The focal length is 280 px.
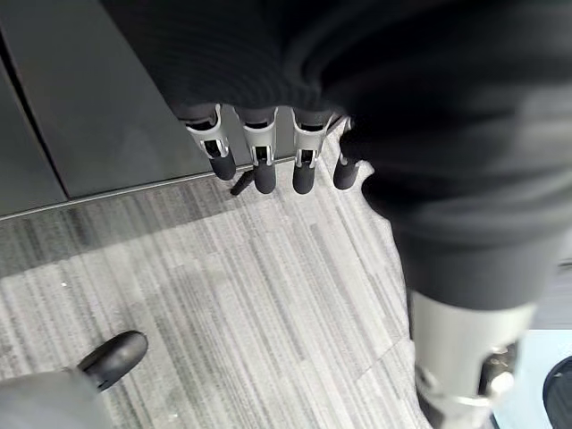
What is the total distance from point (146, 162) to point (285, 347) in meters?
0.549

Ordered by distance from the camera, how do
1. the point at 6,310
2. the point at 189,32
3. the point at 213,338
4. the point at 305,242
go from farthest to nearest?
the point at 305,242
the point at 213,338
the point at 6,310
the point at 189,32

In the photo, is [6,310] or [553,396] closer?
[6,310]

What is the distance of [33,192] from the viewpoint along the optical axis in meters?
0.307

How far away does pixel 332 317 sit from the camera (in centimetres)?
80.2

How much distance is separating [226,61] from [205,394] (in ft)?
2.194

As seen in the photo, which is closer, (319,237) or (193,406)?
(193,406)

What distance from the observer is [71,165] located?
28.9cm

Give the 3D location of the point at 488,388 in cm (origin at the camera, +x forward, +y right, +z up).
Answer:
(7.7, 5.5, -4.3)

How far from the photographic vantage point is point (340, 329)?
2.652 ft

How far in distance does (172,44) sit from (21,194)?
0.352 m

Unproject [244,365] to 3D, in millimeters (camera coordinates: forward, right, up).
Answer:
(646, -108, -307)

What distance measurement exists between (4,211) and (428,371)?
45.0 cm

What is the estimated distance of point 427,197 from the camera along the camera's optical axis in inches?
2.45

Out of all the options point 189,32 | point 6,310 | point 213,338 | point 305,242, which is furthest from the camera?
point 305,242

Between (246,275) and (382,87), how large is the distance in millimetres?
666

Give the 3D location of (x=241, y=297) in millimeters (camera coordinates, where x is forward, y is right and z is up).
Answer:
(679, -121, -156)

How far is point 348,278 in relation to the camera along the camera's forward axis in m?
0.868

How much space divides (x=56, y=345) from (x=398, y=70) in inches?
25.90

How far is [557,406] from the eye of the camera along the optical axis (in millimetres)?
762

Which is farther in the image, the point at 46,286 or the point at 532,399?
the point at 532,399

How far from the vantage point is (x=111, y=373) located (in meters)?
0.503

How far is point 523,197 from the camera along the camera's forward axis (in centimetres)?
5.5
